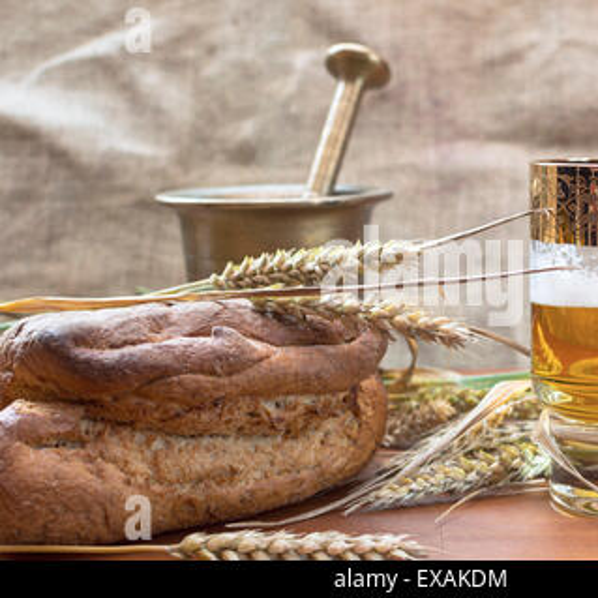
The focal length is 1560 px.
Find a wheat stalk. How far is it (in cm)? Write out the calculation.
Location: (373, 317)
Edges: (254, 300), (477, 334)
Size in the image = √((477 − 254)² + (334 − 300)²) = 226 px
Physical size ≈ 8.5 cm
Depth = focal length × physical size / size in the image = 1560 × 8.5 / 226 = 58.7 cm
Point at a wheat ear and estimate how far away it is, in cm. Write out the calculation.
Location: (297, 546)
Edges: (171, 548), (424, 550)
Size in the image = √((424 − 171)² + (550 − 548)²) = 253 px
Physical size ≈ 8.8 cm
Depth = focal length × physical size / size in the image = 1560 × 8.8 / 253 = 54.3 cm
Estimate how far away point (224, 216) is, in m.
0.696
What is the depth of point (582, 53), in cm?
91.1
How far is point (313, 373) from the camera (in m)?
0.589
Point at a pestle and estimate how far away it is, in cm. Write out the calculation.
Location: (343, 109)
Edges: (315, 195), (364, 45)
Size in the image = √((364 − 315)² + (195 − 45)²) = 158 px
Physical size ≈ 7.9 cm
Depth = focal length × physical size / size in the image = 1560 × 7.9 / 158 = 78.0 cm
